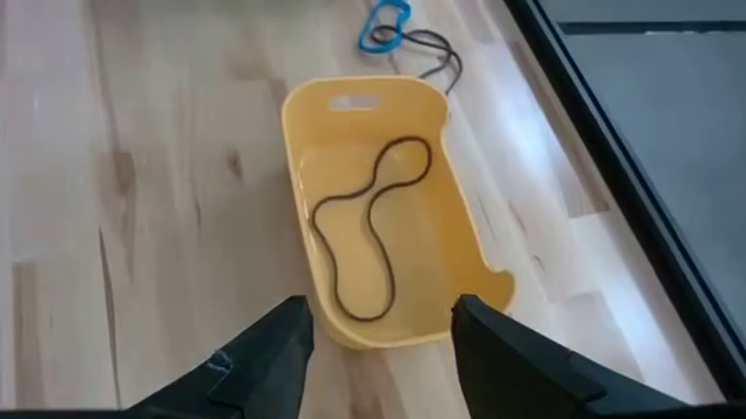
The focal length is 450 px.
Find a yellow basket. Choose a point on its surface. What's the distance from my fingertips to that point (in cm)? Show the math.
Where the fingertips would meet: at (390, 317), depth: about 10.9 cm
Yellow basket: at (347, 113), depth: about 27.7 cm
Ahead = object depth - fingertip depth = 27.7 - 10.9 = 16.8 cm
Right of the fingertips: about -1.0 cm
Down from the fingertips: about -9.8 cm
Total distance = sqrt(ahead^2 + right^2 + down^2) = sqrt(16.8^2 + (-1.0)^2 + (-9.8)^2) = 19.5 cm
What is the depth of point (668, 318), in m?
0.306
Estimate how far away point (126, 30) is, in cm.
31.3
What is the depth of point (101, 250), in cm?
24.8
